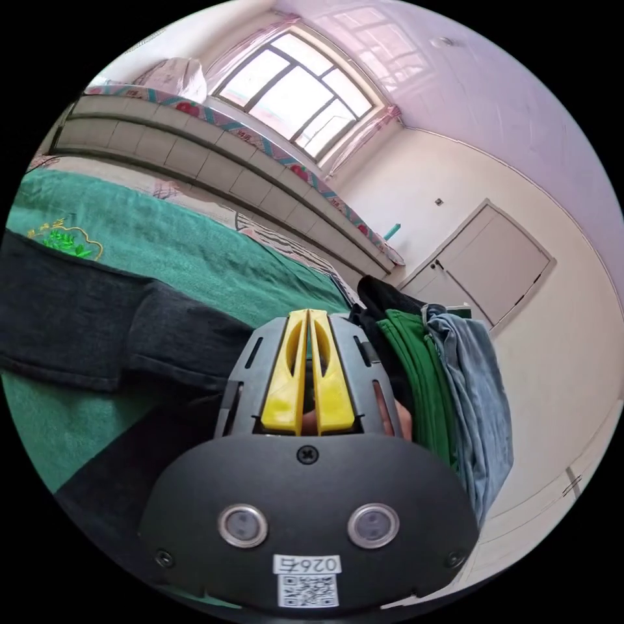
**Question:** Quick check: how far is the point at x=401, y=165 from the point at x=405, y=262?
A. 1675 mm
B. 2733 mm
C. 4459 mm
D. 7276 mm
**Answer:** A

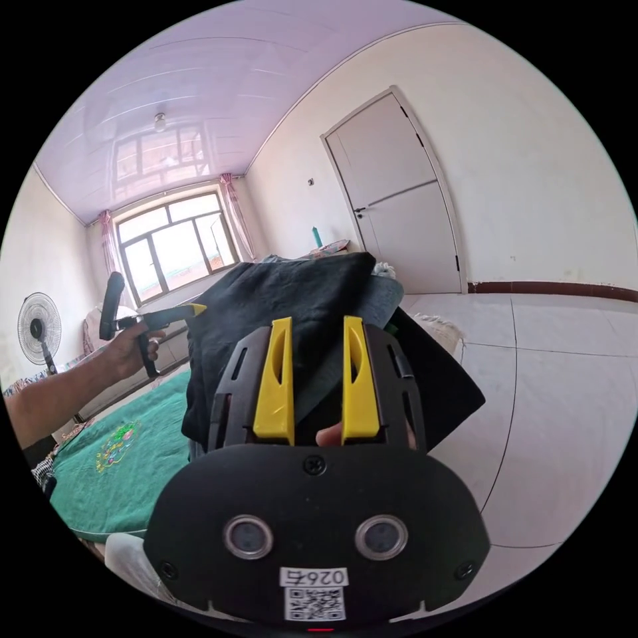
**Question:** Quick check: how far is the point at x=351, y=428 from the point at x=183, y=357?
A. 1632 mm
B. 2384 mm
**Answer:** A

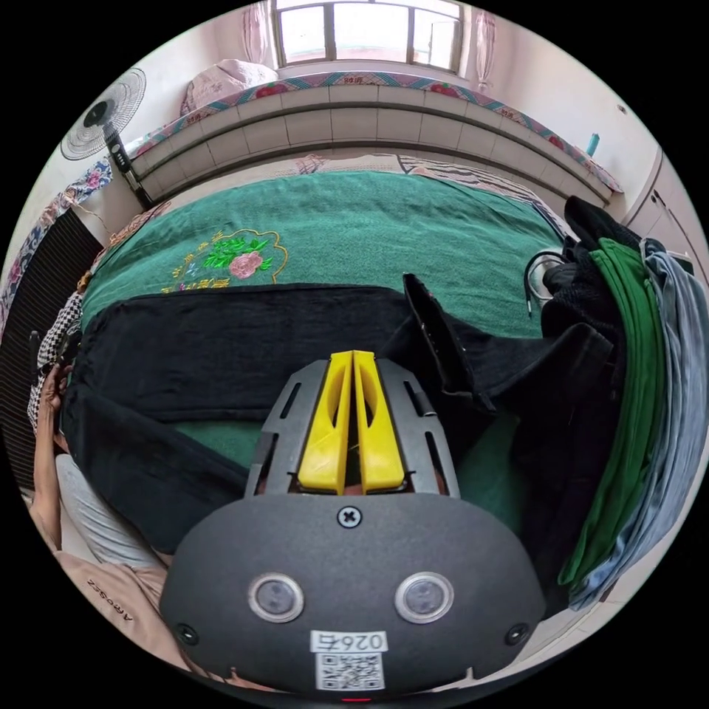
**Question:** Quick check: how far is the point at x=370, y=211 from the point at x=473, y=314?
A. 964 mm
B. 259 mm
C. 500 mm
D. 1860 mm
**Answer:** B

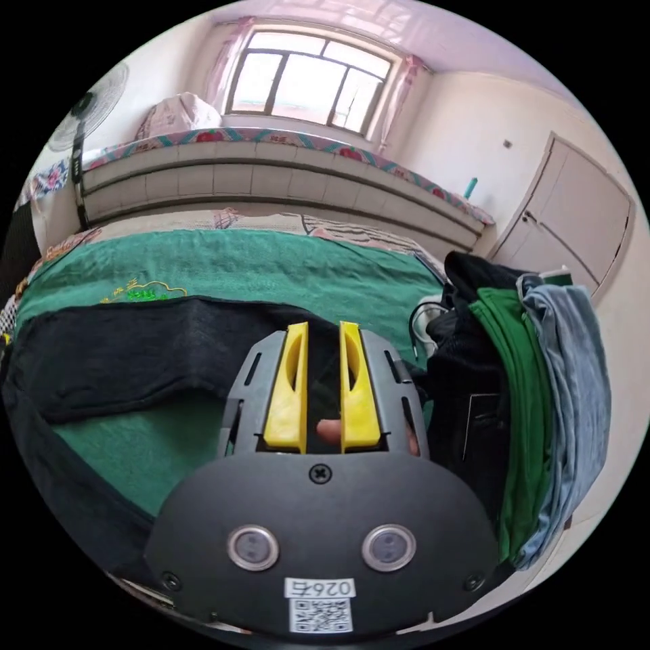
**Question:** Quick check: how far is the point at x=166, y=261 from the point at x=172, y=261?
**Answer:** 15 mm.

